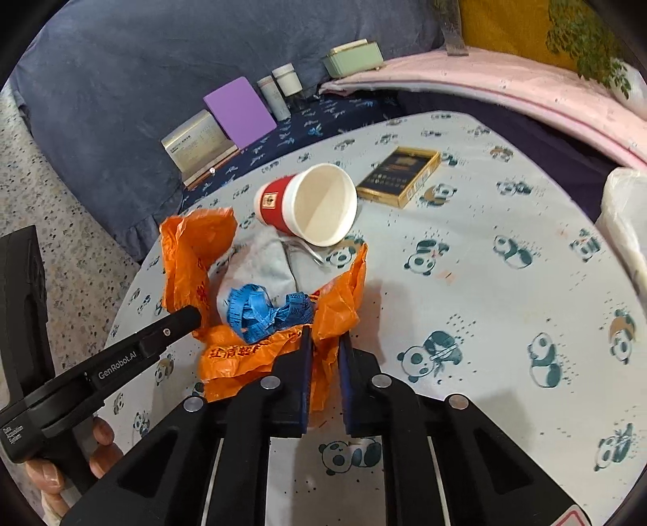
Work out how far the surface at (461, 88) is from the camera's viewpoint.
Answer: Roughly 12.7 inches.
Depth reading at the surface at (301, 426)?
Answer: Roughly 2.6 inches.
Report the depth value at the surface at (181, 152).
Answer: Roughly 28.1 inches.
Find the real distance, not the image one, between the surface at (293, 111) and the surface at (464, 338).
Answer: Roughly 39.2 inches.
In this picture, how far from the camera is the surface at (464, 338)?
Answer: Roughly 4.9 inches.
depth check: the surface at (293, 111) beyond the surface at (306, 211)?
Answer: Yes.
For this image, determine the depth of the surface at (297, 156).
Answer: Roughly 15.5 inches.
